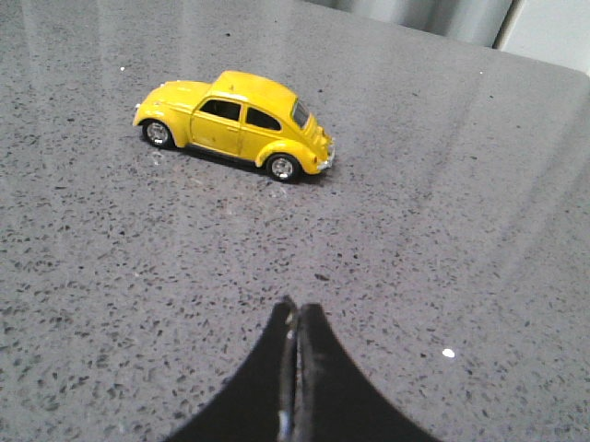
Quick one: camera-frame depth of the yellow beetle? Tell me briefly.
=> 232 mm or so.
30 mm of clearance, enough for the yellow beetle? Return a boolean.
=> False
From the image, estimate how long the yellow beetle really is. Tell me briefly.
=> Maybe 104 mm.
